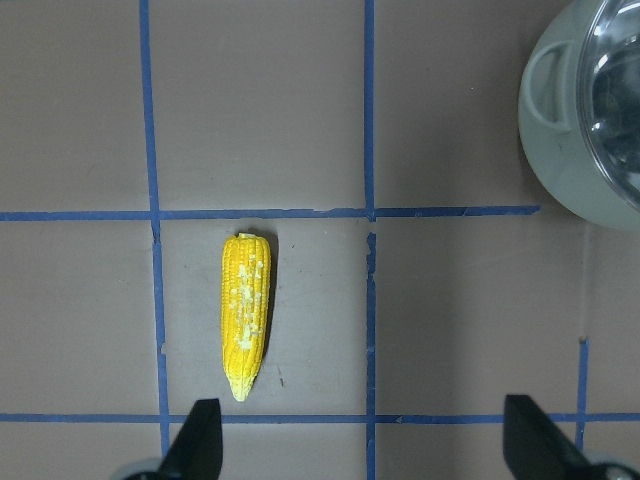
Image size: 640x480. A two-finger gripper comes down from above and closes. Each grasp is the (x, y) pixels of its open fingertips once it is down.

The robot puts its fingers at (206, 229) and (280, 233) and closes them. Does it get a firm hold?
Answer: No

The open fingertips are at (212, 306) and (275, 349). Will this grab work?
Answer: Yes

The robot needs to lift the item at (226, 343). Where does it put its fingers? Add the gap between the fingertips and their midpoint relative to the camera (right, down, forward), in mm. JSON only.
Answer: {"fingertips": [[216, 316], [277, 318]], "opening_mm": 68, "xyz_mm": [-85, 86, 512]}

